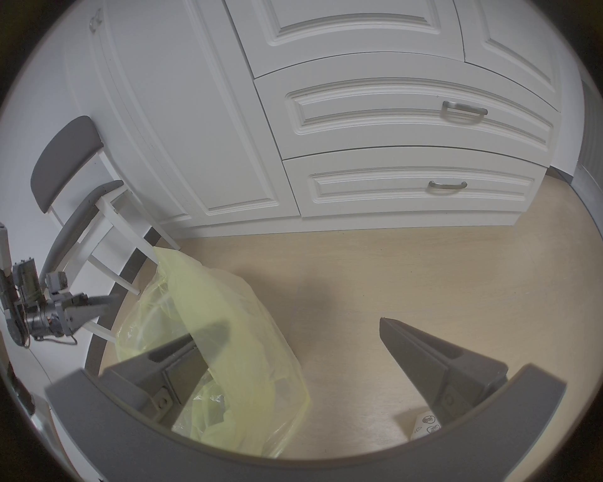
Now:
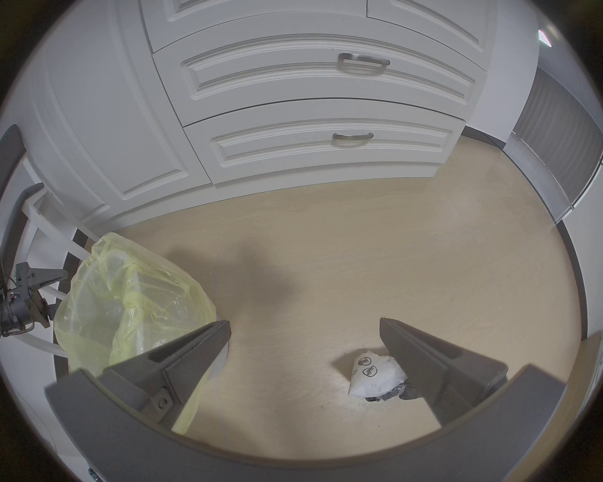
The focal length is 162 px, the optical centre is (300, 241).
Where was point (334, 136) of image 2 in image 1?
[430, 184]
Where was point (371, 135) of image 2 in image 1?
[465, 184]
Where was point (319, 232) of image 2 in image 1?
[405, 281]
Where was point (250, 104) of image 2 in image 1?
[353, 146]
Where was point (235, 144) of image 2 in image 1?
[332, 183]
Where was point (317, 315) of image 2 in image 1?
[392, 368]
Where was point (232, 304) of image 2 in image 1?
[307, 341]
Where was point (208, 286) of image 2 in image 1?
[285, 317]
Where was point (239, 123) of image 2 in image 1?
[340, 163]
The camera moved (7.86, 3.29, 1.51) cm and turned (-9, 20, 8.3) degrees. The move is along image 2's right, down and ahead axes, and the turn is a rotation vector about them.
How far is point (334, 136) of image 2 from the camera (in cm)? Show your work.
Match in image 1: (430, 184)
Lens distortion: too large to triangulate
Depth by eye ≈ 35.3 cm
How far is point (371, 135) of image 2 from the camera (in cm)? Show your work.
Match in image 1: (465, 184)
Lens distortion: too large to triangulate
Depth by eye ≈ 35.4 cm
